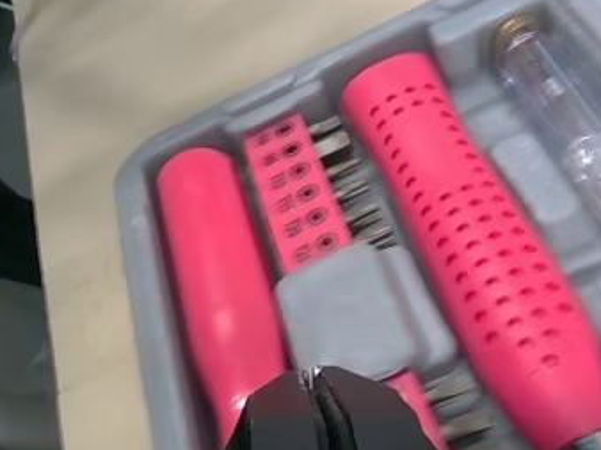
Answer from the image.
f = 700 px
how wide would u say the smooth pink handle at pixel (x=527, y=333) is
2.1cm.
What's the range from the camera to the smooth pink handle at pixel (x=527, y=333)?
12.1cm.
